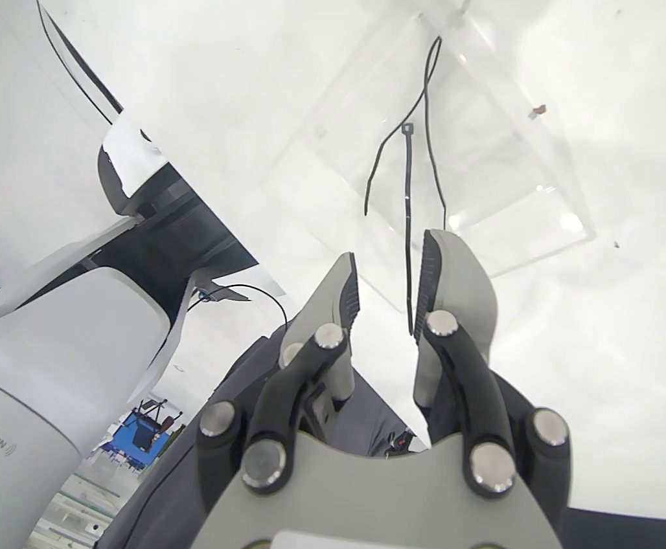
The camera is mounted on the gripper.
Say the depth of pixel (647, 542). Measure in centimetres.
31.7 centimeters

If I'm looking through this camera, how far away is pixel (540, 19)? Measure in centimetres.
8.6 centimeters

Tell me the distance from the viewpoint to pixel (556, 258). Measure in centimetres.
14.3 centimeters

